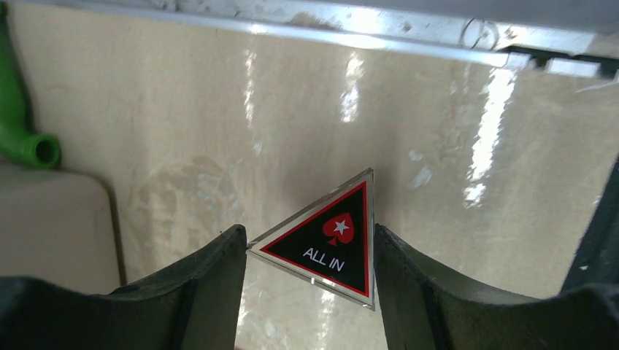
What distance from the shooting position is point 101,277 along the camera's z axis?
0.188 m

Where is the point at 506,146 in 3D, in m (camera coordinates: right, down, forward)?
(0.087, -0.015, 0.144)

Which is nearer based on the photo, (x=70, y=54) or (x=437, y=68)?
(x=437, y=68)

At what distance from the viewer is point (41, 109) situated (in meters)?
0.190

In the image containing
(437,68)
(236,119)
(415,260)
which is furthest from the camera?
(236,119)

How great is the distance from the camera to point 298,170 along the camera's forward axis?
0.548 ft

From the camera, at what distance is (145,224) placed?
19.7 cm

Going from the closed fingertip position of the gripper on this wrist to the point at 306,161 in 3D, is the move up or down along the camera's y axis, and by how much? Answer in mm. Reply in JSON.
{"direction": "up", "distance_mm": 35}

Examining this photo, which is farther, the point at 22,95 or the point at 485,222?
the point at 22,95

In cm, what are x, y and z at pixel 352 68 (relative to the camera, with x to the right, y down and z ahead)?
(1.7, -5.2, 14.9)

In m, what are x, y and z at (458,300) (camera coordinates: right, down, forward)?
(0.028, 0.024, 0.062)

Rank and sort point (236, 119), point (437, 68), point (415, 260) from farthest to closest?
point (236, 119), point (437, 68), point (415, 260)

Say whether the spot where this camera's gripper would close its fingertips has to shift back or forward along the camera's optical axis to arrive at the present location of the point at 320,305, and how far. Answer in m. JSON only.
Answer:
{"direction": "forward", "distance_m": 0.038}

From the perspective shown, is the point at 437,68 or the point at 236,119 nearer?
the point at 437,68

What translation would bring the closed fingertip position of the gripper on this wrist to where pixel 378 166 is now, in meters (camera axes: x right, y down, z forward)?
(0.033, -0.033, 0.010)

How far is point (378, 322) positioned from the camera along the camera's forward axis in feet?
0.595

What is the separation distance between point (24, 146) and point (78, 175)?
0.109ft

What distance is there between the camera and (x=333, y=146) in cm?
16.0

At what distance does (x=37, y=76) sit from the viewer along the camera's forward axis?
0.185m

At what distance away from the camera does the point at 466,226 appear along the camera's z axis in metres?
0.157

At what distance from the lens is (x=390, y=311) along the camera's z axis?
0.108m

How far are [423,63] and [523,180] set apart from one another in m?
0.072

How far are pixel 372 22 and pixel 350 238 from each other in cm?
12.6

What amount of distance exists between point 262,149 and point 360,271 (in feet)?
0.261

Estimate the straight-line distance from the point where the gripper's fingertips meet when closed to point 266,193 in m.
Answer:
0.041

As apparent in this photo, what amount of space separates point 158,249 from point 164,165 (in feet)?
0.187

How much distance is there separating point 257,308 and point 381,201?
0.339ft
